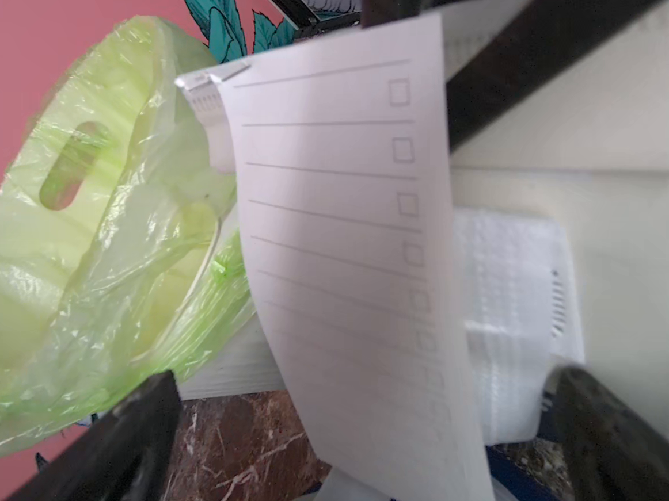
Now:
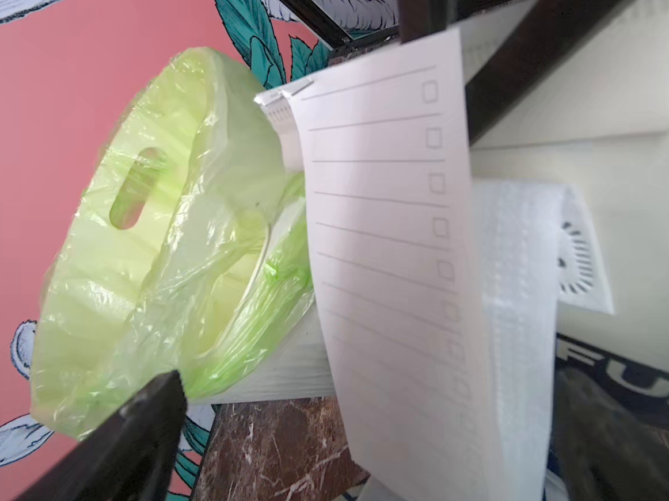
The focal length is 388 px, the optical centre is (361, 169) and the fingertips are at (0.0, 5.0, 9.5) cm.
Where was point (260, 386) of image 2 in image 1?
[203, 385]
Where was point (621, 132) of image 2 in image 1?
[626, 166]
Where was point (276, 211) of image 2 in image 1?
[227, 205]
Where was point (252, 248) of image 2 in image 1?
[199, 243]
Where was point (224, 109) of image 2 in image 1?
[171, 89]
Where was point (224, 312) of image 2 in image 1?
[163, 314]
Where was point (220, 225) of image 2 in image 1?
[162, 220]
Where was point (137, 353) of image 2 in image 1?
[58, 361]
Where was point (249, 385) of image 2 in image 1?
[191, 385]
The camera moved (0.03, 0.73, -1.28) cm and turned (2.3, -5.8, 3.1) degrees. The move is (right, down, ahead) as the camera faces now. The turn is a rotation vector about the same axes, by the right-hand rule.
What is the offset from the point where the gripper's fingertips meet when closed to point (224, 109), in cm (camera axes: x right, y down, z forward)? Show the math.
Match in image 1: (171, 89)
Lens distortion: small
With the camera's turn undone = (171, 89) rotated by (-2.3, 5.8, -3.1) degrees = (215, 117)
Shift in x = 215 - 224 = -9 px, too small to triangulate
Depth by eye: about 23.2 cm
Right of the camera: about -8.2 cm
Down from the camera: about -3.4 cm
From the fingertips = (right, down, depth) - fingertips = (-8.2, -3.4, 23.2) - (0.0, 5.0, 9.5) = (-8.2, -8.4, 13.7) cm
Would the fingertips close on that exact spot? no
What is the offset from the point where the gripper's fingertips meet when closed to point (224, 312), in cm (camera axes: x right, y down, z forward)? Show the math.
Match in image 1: (163, 314)
Lens distortion: small
With the camera's turn undone = (163, 314) rotated by (-2.3, 5.8, -3.1) degrees = (216, 334)
Shift in y = 334 - 312 = 22 px
Pixels from centre = 334 - 169 = 165 px
Depth = (focal length * move down - pixels from centre * move ahead) / shift = (388 * 0.73 - 165 * (-1.28)) / 22 = (283.24 - (-211.2)) / 22 = 494.44 / 22 = 22.5 cm
Right of the camera: about -8.0 cm
Down from the camera: about 7.8 cm
From the fingertips = (right, down, depth) - fingertips = (-8.0, 7.8, 22.5) - (0.0, 5.0, 9.5) = (-8.0, 2.8, 13.0) cm
Would the fingertips close on that exact spot? no
